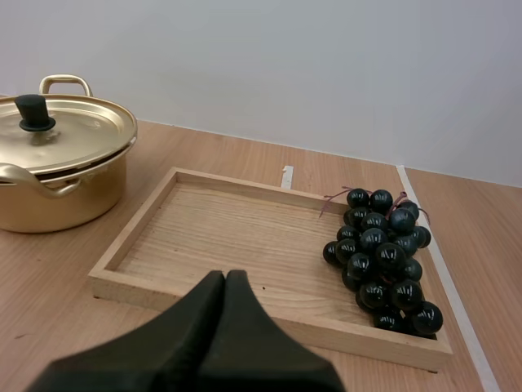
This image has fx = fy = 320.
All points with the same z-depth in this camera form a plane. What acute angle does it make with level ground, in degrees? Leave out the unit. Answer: 54
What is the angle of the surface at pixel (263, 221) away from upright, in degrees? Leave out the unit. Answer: 89
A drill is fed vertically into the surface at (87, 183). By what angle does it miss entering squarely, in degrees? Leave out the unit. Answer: 75
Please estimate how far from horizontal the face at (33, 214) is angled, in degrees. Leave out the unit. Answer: 79
